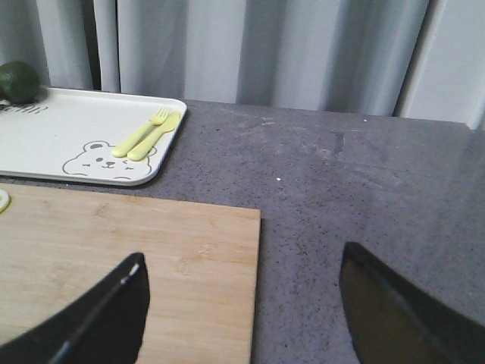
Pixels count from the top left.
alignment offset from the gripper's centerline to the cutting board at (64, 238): 17.6 centimetres to the left; 11.8 centimetres down
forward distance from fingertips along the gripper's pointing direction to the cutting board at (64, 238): 22.3 centimetres
